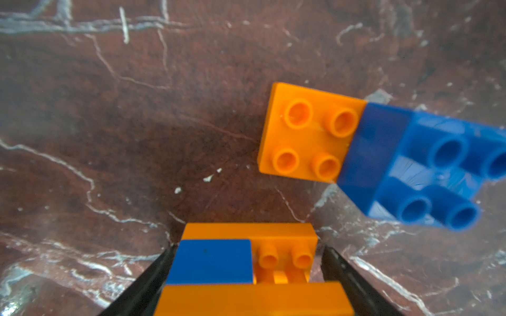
[request] The lego located at (299, 141): lateral and vertical shift needed to align the TCP?
A. right: 18 millimetres, up: 63 millimetres
B. right: 18 millimetres, down: 63 millimetres
[reply] A
[request] Is the target, the orange plate located at (310, 299), left or right of where the fingers are?
A. right
B. left
[reply] A
[request] To center the gripper on the blue square located at (209, 261), go left or right?
A. left
B. right
[reply] A
